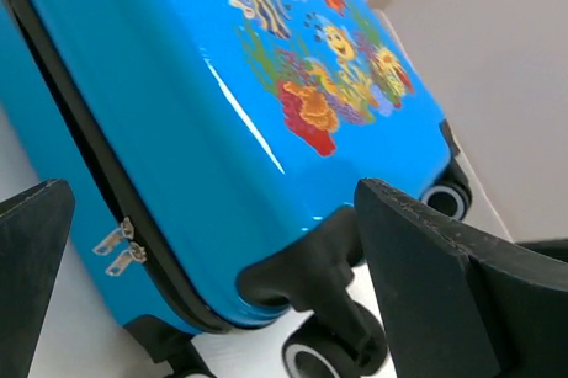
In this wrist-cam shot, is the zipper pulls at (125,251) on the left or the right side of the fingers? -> Left!
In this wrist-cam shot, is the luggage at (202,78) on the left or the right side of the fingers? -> Left!
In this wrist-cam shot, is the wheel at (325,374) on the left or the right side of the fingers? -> Right!
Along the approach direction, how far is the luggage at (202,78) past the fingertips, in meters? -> Roughly 0.136 m ahead of the tips.
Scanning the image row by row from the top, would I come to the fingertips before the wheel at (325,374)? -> Yes.
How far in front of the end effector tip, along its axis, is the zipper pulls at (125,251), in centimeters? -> 7.7 cm along the approach axis.
